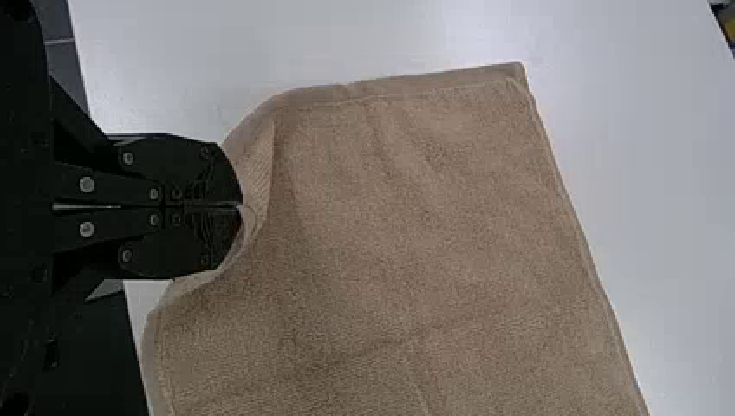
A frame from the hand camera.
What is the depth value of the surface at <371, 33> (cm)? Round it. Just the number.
31
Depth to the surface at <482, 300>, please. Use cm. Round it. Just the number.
28
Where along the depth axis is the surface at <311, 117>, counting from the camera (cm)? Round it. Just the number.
29
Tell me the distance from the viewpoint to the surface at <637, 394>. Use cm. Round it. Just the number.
30
